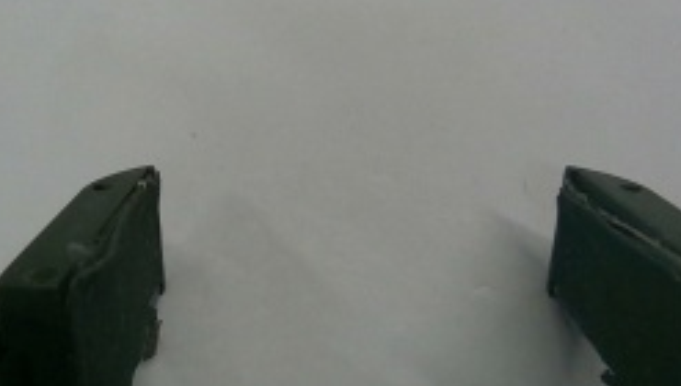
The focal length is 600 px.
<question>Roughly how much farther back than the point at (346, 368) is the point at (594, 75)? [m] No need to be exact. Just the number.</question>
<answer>0.03</answer>
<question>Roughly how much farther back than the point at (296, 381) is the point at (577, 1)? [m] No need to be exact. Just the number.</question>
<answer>0.04</answer>
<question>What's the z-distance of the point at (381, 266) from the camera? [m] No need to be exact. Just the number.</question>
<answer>0.11</answer>
